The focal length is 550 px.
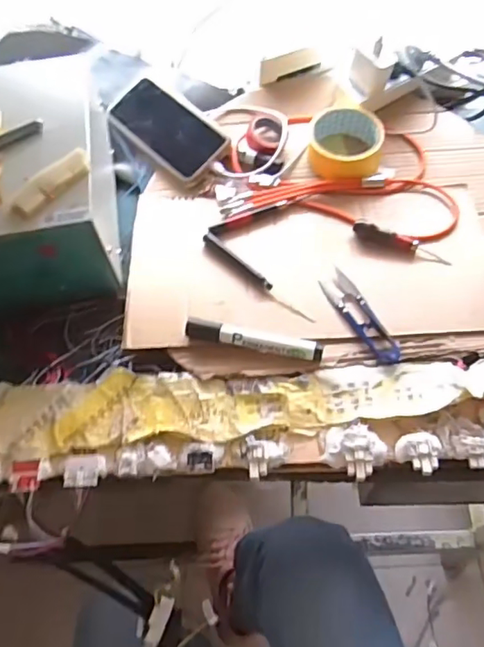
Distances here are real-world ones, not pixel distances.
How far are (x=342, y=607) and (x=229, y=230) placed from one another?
38.0 centimetres

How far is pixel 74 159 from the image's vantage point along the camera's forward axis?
50.6 cm

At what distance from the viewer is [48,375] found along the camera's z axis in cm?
53.6

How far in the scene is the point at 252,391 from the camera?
510 mm

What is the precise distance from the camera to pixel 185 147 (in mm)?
653

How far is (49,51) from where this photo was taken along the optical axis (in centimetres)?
68.8

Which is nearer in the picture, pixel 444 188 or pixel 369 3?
pixel 444 188

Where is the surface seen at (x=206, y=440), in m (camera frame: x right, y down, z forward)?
(-0.030, 0.100, 0.493)

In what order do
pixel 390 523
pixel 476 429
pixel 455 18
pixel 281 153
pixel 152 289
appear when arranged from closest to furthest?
pixel 476 429
pixel 152 289
pixel 281 153
pixel 455 18
pixel 390 523

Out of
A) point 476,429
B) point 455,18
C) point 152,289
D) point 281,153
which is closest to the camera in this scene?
point 476,429

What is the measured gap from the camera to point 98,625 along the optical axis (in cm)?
69.6

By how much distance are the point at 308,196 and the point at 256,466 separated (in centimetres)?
31.5

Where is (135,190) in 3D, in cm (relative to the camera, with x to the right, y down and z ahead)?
(-13.1, -16.4, 66.6)

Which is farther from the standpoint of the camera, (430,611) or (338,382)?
(430,611)

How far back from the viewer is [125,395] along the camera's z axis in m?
0.518

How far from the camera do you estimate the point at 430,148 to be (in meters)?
0.667

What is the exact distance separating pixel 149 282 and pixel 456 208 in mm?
355

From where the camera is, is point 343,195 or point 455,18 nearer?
point 343,195

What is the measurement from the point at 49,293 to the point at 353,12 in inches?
30.93

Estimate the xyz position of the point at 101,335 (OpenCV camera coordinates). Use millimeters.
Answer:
(-144, 11, 574)

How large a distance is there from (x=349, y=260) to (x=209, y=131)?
239 millimetres

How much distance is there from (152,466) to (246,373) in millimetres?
115

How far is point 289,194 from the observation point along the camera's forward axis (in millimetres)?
623
